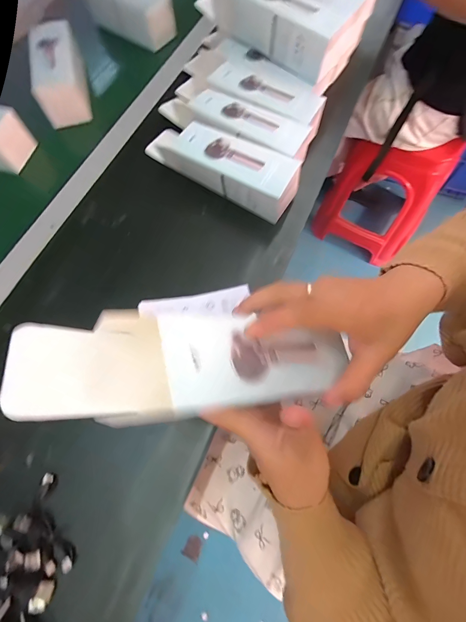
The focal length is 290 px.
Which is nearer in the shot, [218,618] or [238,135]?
[238,135]

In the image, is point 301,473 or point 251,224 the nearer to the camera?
point 301,473

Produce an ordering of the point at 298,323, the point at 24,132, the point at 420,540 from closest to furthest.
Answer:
the point at 298,323 → the point at 420,540 → the point at 24,132

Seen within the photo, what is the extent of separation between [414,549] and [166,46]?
2.595ft

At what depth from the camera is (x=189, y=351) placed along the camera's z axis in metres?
0.171

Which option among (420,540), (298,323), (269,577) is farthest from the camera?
(269,577)

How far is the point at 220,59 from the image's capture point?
17.13 inches

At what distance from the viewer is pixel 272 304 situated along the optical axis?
0.731 ft

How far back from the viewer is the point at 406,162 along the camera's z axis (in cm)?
82.8

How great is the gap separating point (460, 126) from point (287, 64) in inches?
23.88

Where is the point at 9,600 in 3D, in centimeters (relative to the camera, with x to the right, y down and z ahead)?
(-18.9, 24.5, 24.7)

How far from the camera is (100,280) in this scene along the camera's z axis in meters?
0.402

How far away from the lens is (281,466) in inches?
8.44

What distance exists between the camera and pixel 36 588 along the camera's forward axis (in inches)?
10.27

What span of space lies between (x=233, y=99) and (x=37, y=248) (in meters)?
0.338

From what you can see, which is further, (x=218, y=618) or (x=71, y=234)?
(x=218, y=618)

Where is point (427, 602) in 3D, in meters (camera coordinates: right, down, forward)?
(0.140, 0.209, 0.210)

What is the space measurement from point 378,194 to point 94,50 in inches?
40.83

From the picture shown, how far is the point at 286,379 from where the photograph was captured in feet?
0.648

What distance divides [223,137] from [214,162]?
0.139 ft

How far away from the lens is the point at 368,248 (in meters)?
1.130

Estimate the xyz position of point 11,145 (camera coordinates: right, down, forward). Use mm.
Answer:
(-323, -241, 425)

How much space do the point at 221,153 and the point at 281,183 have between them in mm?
87
